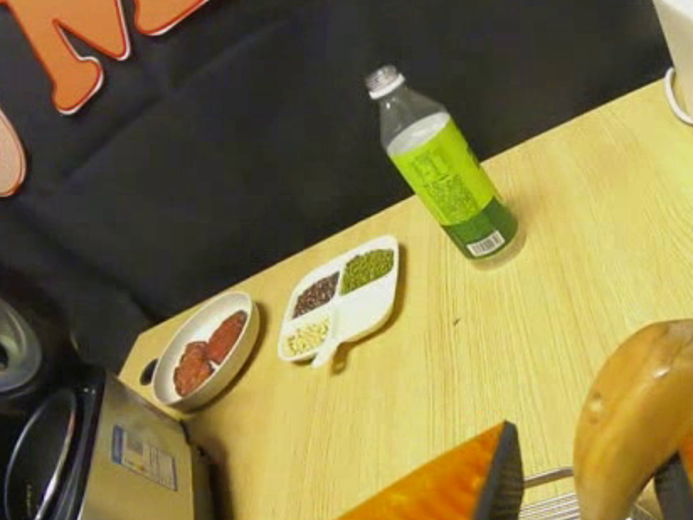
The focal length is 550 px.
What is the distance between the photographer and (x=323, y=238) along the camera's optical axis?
0.802 m

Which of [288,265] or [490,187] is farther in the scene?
[288,265]

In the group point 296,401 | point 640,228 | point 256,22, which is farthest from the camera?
point 256,22

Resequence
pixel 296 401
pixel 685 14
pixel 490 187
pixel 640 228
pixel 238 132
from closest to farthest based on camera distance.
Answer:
pixel 685 14 → pixel 640 228 → pixel 490 187 → pixel 296 401 → pixel 238 132

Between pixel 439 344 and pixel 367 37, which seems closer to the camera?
pixel 439 344

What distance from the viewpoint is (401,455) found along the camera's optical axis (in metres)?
0.388

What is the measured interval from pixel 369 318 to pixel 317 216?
0.299 m

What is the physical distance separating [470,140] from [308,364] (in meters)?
0.367

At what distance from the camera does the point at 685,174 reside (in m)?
0.390

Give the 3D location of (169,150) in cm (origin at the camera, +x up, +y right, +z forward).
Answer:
(16.2, -27.1, 74.9)

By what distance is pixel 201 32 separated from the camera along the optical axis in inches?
24.47

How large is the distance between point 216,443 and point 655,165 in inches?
22.45

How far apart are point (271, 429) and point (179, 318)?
0.478m

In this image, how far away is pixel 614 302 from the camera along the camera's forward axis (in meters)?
0.352

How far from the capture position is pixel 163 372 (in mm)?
737

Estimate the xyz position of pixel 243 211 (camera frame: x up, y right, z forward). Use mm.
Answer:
(76, -159, 800)

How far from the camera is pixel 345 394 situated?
484mm

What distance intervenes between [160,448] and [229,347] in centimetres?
23.3

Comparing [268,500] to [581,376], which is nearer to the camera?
[581,376]

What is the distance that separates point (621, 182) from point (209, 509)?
52.6 centimetres

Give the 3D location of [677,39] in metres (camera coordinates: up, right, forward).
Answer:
(0.197, 0.245, 0.325)

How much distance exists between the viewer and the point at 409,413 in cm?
41.4

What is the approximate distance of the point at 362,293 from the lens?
0.558 meters
